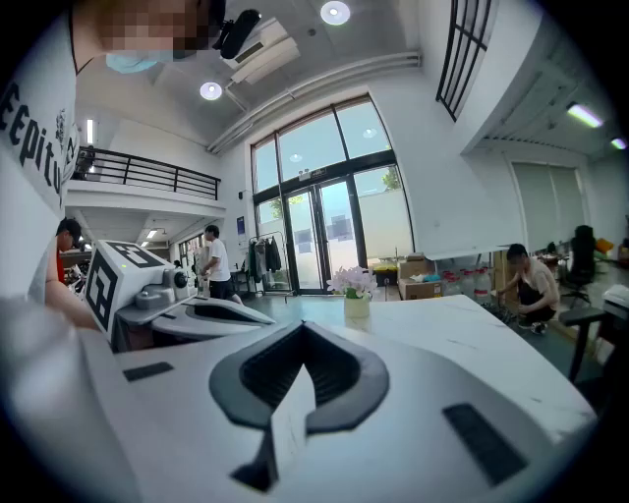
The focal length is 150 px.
The spot at pixel [239, 126] appears at a camera distance of 271cm.
Out of the spot at pixel [241, 156] and the spot at pixel [170, 259], the one further from the camera is the spot at pixel [170, 259].
Comparing the spot at pixel [399, 221] and the spot at pixel [294, 166], the smaller distance from the camera belongs to the spot at pixel [399, 221].
The spot at pixel [204, 159] appears at a camera distance of 308cm.
Judging by eye, the spot at pixel [205, 174] is 312cm from the camera.
